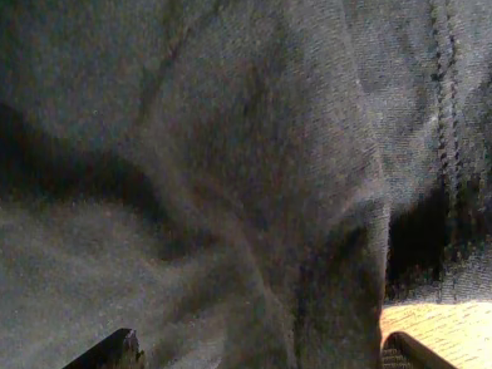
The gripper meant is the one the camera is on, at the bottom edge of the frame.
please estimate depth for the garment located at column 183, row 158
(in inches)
4.3
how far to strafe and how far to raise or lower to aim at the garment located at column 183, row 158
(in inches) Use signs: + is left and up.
0.8, 1.4
